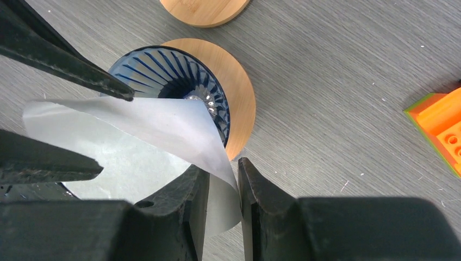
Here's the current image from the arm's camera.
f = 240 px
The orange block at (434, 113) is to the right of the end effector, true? Yes.
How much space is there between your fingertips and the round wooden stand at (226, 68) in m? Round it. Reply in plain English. 0.09 m away.
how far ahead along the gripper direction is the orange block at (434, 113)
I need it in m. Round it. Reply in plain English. Looks like 0.08 m.
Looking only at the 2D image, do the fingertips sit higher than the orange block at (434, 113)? No.
